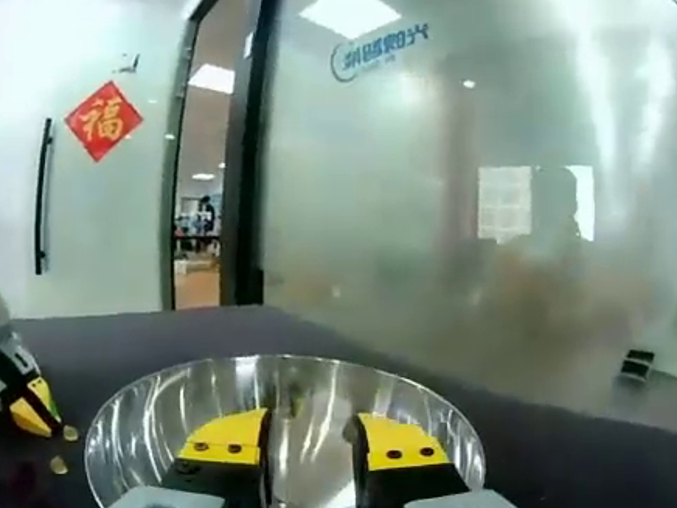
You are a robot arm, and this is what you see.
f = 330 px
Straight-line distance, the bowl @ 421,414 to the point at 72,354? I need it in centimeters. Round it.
47
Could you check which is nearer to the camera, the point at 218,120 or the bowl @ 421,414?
bowl @ 421,414
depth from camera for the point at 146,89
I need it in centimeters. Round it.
146
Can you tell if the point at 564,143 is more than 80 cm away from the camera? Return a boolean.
False
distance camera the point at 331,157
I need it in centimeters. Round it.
65
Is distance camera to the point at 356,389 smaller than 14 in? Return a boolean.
True
